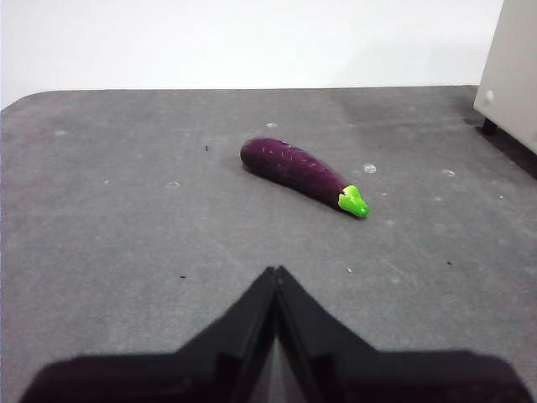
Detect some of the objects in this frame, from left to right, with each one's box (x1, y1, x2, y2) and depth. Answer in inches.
purple eggplant: [240, 138, 369, 217]; 16.3 in
white box: [474, 0, 537, 153]; 19.2 in

